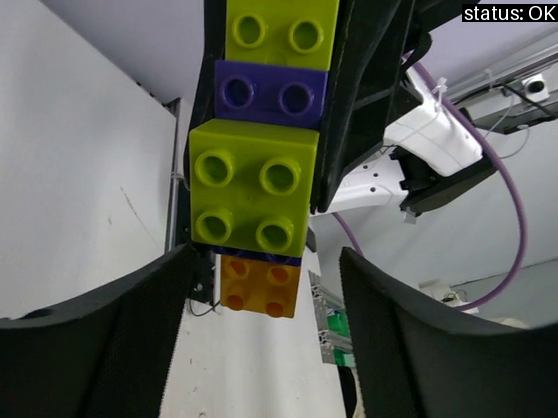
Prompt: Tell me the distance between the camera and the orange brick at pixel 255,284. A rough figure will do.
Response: About 119 millimeters.

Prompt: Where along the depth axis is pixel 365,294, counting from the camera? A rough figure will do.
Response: About 109 millimeters.

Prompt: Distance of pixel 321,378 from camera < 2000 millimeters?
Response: Yes.

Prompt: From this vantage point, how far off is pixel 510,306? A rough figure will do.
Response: About 1906 millimeters.

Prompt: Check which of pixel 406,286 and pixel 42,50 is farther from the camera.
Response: Pixel 42,50.

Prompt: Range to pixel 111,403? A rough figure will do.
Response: About 84 millimeters.

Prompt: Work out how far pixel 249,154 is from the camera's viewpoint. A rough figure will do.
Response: About 87 millimeters.

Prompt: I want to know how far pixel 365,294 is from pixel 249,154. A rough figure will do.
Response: About 59 millimeters.

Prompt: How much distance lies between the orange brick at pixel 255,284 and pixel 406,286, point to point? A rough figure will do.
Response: About 50 millimeters.

